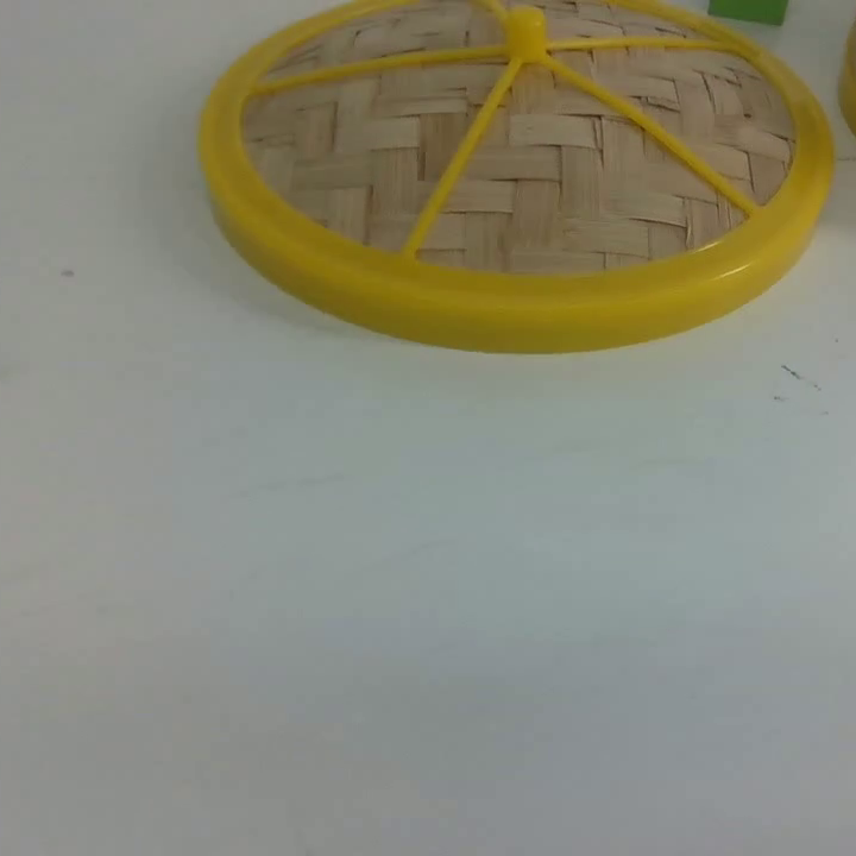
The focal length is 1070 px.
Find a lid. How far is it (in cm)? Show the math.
Pixel: (527, 150)
Opposite edges: (208, 175), (828, 175)
Apparent size = 828 − 208 = 620 px
Actual size ≈ 20.2 cm
Depth = focal length × actual size / apparent size = 1070 × 20.2 / 620 = 34.9 cm
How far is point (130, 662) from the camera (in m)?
0.23
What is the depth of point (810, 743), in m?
0.23
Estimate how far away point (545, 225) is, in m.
0.33
